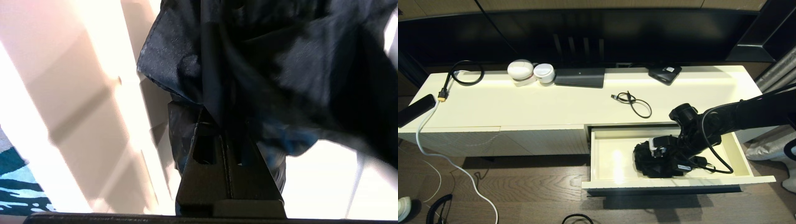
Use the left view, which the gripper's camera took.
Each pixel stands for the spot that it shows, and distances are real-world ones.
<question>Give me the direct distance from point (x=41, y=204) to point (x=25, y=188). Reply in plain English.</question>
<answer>roughly 10.0 centimeters</answer>
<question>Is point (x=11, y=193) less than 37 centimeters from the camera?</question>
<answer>no</answer>
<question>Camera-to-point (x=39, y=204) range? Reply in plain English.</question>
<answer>Point (x=39, y=204) sits about 88.1 centimeters away.</answer>
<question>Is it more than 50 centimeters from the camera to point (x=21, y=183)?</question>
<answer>yes</answer>
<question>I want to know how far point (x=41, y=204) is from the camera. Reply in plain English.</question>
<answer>87.6 centimeters, roughly.</answer>
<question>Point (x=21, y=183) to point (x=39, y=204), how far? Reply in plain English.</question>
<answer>They're about 12.5 centimeters apart.</answer>
